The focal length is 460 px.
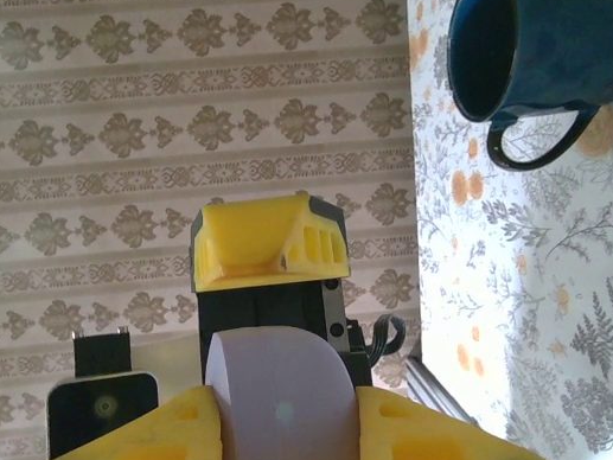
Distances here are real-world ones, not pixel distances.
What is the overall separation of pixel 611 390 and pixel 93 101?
71.6 centimetres

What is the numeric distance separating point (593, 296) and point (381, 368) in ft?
1.645

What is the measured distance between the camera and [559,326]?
0.374 m

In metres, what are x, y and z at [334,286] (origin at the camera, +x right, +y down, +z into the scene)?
(0.012, 0.024, 0.199)

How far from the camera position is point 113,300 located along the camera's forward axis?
73.1cm

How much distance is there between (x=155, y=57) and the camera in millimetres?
692

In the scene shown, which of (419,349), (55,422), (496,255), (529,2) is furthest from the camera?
(419,349)

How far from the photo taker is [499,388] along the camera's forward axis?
1.572ft

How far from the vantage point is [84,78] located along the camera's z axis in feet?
2.245

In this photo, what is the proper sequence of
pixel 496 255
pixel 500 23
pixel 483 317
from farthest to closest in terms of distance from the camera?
pixel 483 317
pixel 496 255
pixel 500 23

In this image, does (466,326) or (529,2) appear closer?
(529,2)

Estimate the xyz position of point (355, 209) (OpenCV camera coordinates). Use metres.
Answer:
(0.078, -0.033, 0.756)

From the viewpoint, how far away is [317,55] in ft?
2.356

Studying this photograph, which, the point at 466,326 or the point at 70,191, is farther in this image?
the point at 70,191

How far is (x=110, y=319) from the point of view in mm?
735

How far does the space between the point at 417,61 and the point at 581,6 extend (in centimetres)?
38.7

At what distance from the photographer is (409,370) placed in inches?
30.55

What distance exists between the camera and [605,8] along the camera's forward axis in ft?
0.832

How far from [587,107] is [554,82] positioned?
4.7 centimetres

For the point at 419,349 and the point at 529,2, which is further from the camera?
the point at 419,349

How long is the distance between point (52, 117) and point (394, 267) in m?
0.587

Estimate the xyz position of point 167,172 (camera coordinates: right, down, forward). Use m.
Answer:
(-0.217, -0.090, 0.716)

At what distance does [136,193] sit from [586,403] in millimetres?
627
